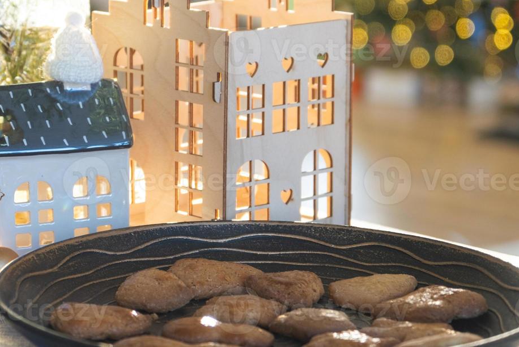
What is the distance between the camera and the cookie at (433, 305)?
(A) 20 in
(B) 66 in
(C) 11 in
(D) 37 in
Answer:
(D)
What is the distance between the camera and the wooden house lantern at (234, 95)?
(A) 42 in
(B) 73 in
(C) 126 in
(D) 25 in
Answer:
(A)
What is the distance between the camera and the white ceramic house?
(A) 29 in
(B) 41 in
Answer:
(B)
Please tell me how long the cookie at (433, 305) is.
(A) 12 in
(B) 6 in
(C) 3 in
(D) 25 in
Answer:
(C)
